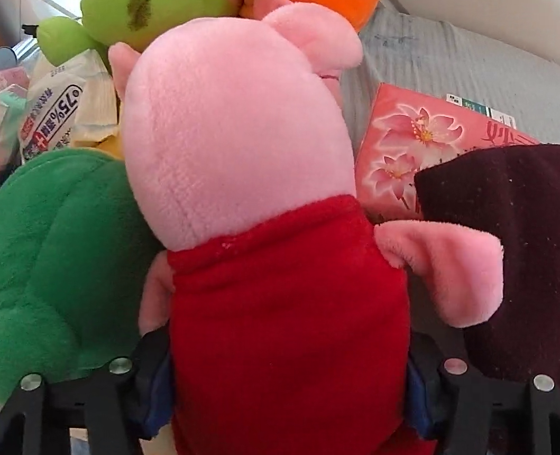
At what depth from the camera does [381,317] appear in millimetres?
80

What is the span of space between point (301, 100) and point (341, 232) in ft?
0.121

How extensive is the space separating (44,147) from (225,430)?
0.175 meters

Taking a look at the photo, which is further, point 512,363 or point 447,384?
point 512,363

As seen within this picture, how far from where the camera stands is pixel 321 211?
81 mm

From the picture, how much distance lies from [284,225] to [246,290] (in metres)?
0.019

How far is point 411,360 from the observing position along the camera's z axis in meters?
0.084

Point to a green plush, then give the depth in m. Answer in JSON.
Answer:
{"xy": [58, 252], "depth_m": 0.082}

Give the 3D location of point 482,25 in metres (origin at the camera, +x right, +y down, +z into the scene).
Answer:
(0.261, -0.259, 0.298)

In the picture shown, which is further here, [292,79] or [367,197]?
[367,197]

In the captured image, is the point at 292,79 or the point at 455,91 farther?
the point at 455,91

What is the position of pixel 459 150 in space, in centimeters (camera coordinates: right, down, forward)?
(9.1, -3.9, 14.4)

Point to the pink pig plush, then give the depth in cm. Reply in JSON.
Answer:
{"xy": [286, 310], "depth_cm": 7.8}

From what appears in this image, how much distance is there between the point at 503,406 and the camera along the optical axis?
6.0cm

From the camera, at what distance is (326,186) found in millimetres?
87

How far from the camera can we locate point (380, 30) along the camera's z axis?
0.301 metres

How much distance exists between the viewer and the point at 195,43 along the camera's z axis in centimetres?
7.9

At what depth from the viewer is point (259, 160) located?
8.0 centimetres

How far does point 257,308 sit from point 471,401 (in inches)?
2.35
